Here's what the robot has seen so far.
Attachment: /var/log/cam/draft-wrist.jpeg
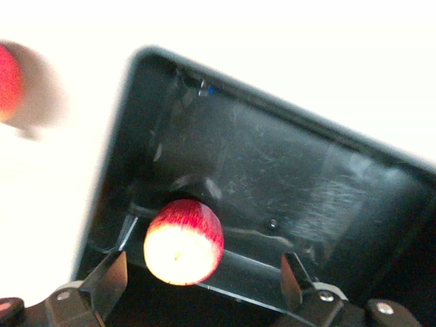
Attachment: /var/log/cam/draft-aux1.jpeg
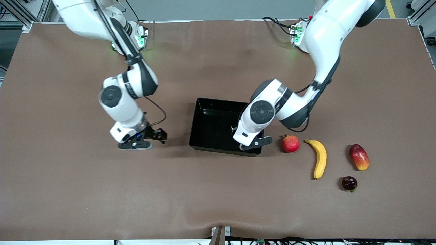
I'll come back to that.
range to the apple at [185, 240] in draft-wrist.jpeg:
224 millimetres
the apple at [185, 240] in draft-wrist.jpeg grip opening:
71 millimetres
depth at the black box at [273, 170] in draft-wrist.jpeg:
271 millimetres
